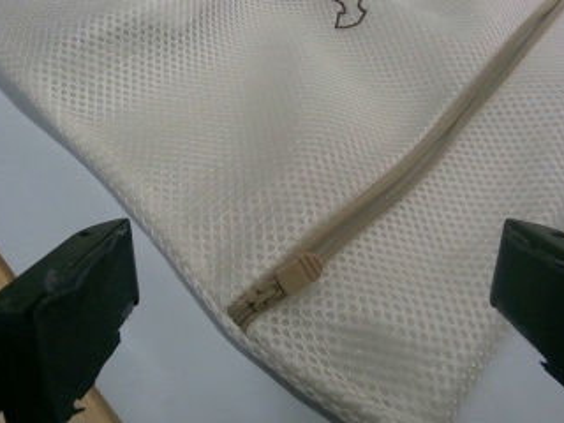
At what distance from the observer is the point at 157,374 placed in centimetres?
13.3

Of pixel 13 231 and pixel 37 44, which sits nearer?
pixel 13 231

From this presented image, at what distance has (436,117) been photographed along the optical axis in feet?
0.629

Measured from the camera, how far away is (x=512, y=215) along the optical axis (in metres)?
0.160

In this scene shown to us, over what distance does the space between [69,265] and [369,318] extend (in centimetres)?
10.2

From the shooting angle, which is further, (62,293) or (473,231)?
(473,231)

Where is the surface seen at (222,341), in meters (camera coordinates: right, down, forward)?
(-0.021, 0.047, 0.139)

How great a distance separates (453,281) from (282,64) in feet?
0.462

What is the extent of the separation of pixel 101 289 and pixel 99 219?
0.322 ft

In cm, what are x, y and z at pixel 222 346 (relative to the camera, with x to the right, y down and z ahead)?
(-2.1, 4.9, 13.8)

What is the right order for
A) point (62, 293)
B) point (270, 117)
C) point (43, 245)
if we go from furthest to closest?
point (270, 117), point (43, 245), point (62, 293)

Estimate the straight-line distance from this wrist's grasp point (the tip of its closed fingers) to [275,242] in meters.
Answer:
0.040

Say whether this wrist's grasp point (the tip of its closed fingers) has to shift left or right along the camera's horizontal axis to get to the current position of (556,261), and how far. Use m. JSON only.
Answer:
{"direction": "right", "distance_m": 0.045}

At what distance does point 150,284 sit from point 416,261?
105 mm

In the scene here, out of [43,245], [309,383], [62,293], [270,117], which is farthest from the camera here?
[270,117]

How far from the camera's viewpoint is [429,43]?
21.8 cm

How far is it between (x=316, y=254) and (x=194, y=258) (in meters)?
0.047

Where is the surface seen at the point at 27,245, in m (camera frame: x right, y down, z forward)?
(-0.105, 0.014, 0.157)

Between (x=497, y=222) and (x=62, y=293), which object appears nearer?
(x=62, y=293)

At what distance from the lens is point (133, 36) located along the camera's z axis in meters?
0.199

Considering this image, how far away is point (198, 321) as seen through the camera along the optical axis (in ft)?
0.468

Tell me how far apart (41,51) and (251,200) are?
0.135m

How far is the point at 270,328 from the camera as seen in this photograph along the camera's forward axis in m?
0.135

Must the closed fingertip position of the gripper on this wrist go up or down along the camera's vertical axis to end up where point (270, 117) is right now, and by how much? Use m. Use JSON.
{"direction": "up", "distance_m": 0.053}

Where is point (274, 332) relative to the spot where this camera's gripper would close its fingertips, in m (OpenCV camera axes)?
(-0.011, 0.036, 0.022)

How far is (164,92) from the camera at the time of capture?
0.638ft

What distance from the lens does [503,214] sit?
0.161 meters
